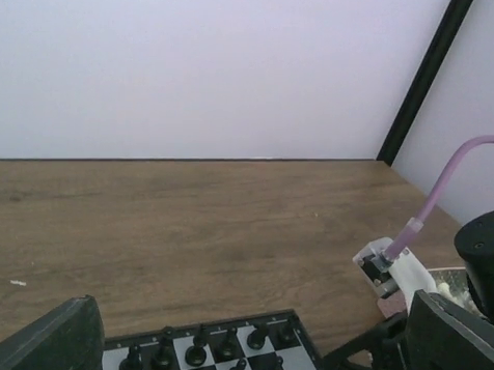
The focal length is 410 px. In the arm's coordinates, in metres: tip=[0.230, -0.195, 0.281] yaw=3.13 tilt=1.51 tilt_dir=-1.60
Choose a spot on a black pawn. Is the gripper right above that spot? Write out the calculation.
Black pawn: at (130, 369)
Going straight down, the gripper lands: below the image
Gap right in the image ≈ -0.039 m
Gap up in the image ≈ 0.149 m
Image right, in the arm's axes = (cos(yaw), sin(yaw)) = (cos(3.13), sin(3.13)) = (-1.000, 0.012)
Image up, in the arm's axes = (-sin(yaw), cos(yaw)) = (-0.012, -1.000)
Move = gap right * image right + gap up * image up = -0.039 * (-1.000, 0.012) + 0.149 * (-0.012, -1.000) = (0.037, -0.149) m
Target = tip + move = (0.230, -0.195) + (0.037, -0.149) = (0.267, -0.344) m
Distance to move = sqrt(0.037^2 + (-0.149)^2) = 0.154 m
Lined up (within 0.02 m)? 0.154 >= 0.02, so no
